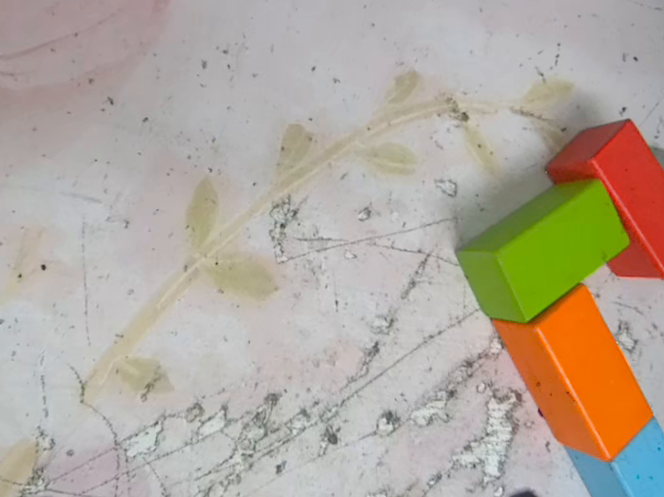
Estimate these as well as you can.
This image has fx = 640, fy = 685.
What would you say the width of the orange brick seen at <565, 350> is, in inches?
around 1.5 inches
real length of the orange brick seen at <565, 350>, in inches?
around 2.4 inches
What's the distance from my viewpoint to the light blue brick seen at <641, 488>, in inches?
around 10.1 inches
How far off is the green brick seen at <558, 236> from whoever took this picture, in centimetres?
around 25.7 centimetres
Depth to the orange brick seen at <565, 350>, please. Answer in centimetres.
around 25.1 centimetres
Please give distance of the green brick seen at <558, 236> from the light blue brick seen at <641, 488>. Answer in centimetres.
around 10.0 centimetres
